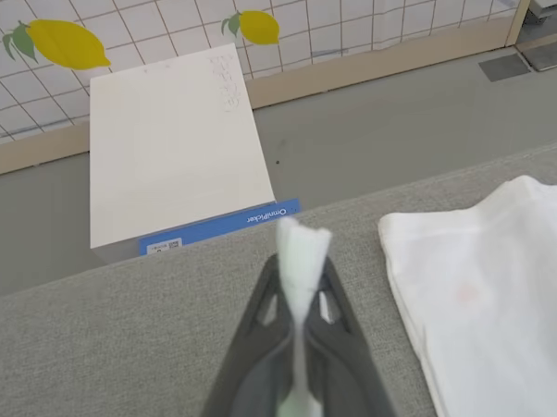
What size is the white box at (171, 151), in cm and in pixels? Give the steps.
Physical size ≈ 22.1 cm
Edge pixels: (90, 173), (255, 130)
Apparent size = √((255 − 90)² + (173 − 130)²) = 171 px
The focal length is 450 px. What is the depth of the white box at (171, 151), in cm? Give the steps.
Distance from the camera = focal length × physical size ÷ apparent size = 450 × 22.1 ÷ 171 = 58.2 cm
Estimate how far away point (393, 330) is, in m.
0.220
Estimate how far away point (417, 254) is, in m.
0.233
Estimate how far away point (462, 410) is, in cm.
19.3
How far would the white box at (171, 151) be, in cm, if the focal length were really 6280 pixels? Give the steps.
Distance from the camera = focal length × physical size ÷ apparent size = 6280 × 22.1 ÷ 171 = 811.6 cm
